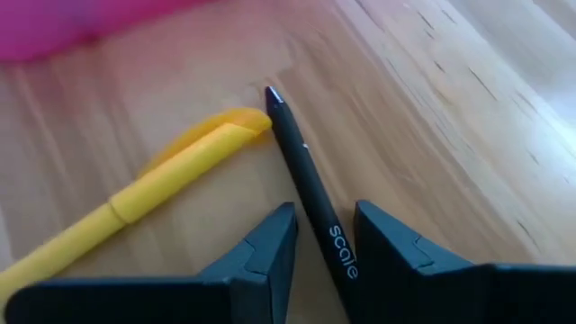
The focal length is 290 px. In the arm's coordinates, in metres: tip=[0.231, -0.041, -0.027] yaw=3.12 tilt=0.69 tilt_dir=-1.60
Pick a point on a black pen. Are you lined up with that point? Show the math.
Black pen: pixel (310, 193)
Spot straight below the gripper: (321, 214)
Error right in the picture ≈ -0.005 m
Error up in the picture ≈ 0.004 m
Picture right, in the arm's axes = (cos(yaw), sin(yaw)) = (cos(3.12), sin(3.12)) = (-1.000, 0.022)
Picture up, in the arm's axes = (-sin(yaw), cos(yaw)) = (-0.022, -1.000)
Move = error right × picture right + error up × picture up = -0.005 × (-1.000, 0.022) + 0.004 × (-0.022, -1.000) = (0.005, -0.004) m
Goal = tip + move = (0.231, -0.041) + (0.005, -0.004) = (0.236, -0.045) m
Distance to move = √(0.005² + (-0.004)²) = 0.006 m
Lined up (within 0.02 m)? 0.006 < 0.02, so yes
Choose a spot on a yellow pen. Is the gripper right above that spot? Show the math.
Yellow pen: pixel (172, 171)
Spot straight below the gripper: (321, 214)
Error right in the picture ≈ -0.048 m
Error up in the picture ≈ 0.010 m
Picture right, in the arm's axes = (cos(yaw), sin(yaw)) = (cos(3.12), sin(3.12)) = (-1.000, 0.022)
Picture up, in the arm's axes = (-sin(yaw), cos(yaw)) = (-0.022, -1.000)
Move = error right × picture right + error up × picture up = -0.048 × (-1.000, 0.022) + 0.010 × (-0.022, -1.000) = (0.048, -0.011) m
Goal = tip + move = (0.231, -0.041) + (0.048, -0.011) = (0.279, -0.052) m
Distance to move = √(0.048² + (-0.011)²) = 0.049 m
Lined up (within 0.02 m)? 0.049 ≥ 0.02, so no
